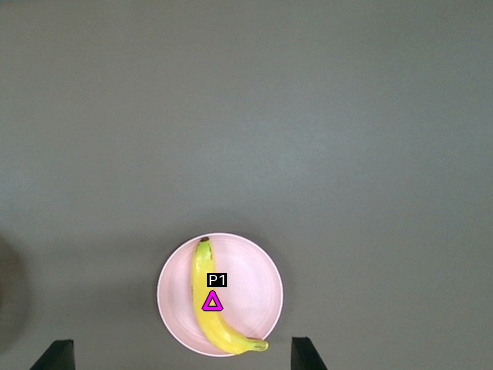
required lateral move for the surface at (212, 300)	Right.
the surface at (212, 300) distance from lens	569 millimeters.
